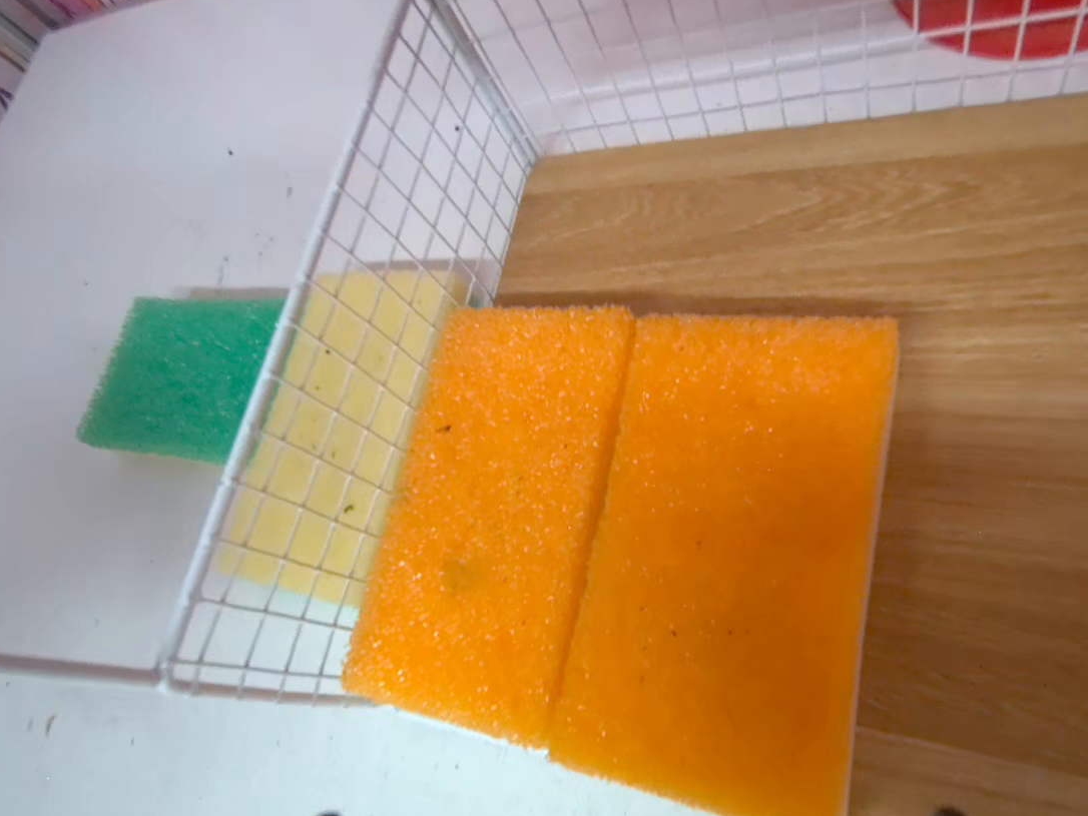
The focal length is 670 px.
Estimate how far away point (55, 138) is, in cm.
45.1
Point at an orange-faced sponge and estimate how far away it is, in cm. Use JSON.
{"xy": [459, 640], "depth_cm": 18.5}
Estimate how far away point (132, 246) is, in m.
0.372
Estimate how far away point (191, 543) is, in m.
0.282
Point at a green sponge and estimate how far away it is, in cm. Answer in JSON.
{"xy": [178, 377], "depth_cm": 28.5}
